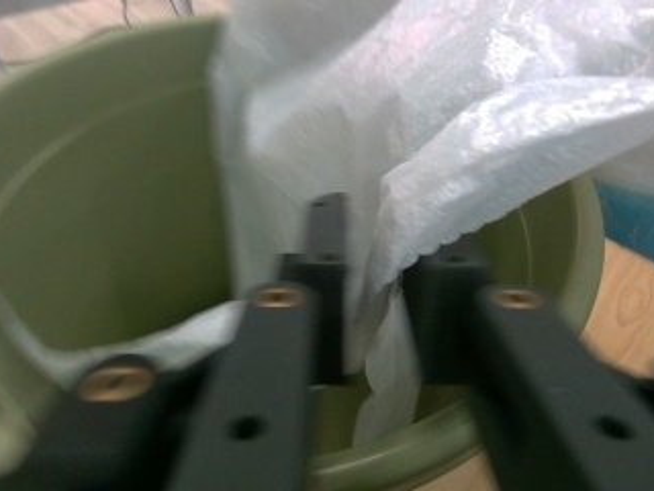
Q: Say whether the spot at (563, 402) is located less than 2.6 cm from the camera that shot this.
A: no
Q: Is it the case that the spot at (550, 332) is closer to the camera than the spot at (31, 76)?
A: yes
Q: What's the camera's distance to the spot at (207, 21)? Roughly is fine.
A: 21 cm
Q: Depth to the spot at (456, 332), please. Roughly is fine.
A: 8 cm
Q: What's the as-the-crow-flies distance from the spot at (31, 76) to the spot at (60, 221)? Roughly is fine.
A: 6 cm
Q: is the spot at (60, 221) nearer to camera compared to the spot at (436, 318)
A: no
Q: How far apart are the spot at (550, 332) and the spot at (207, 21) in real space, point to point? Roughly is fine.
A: 21 cm
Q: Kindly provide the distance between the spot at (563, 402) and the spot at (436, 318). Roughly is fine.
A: 3 cm
